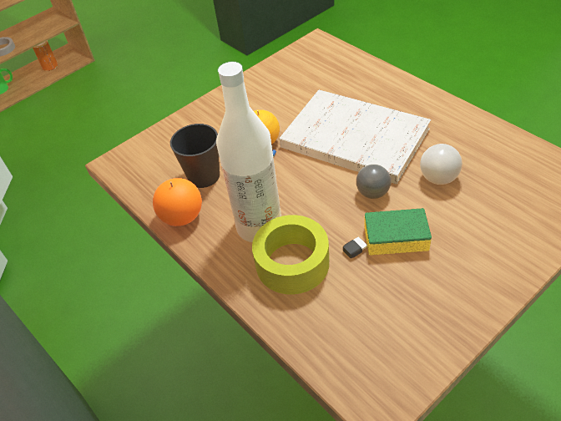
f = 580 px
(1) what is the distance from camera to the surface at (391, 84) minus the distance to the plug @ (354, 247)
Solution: 278 mm farther.
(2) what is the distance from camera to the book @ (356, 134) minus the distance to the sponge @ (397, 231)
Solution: 171 mm farther.
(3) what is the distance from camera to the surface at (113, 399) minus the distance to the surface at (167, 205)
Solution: 533 mm farther.
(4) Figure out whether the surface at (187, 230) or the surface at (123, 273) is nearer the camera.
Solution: Should be the surface at (187, 230).
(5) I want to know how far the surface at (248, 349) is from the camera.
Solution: Estimated at 1497 mm.
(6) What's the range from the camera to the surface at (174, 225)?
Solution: The surface at (174, 225) sits about 938 mm away.
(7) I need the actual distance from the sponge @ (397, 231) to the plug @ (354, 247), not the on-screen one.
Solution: approx 69 mm
